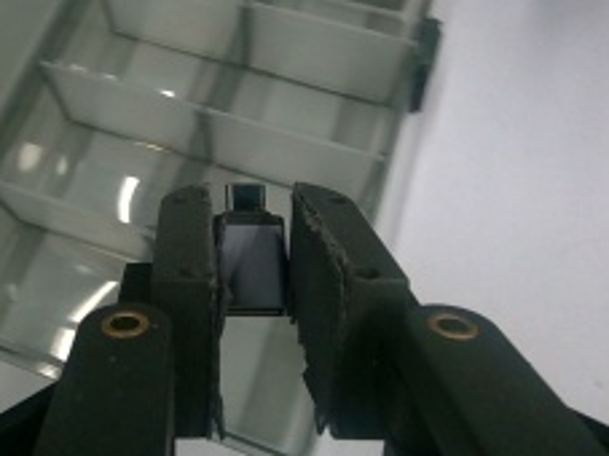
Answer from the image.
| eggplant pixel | Not in this picture. |
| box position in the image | column 76, row 162 |
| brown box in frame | False. |
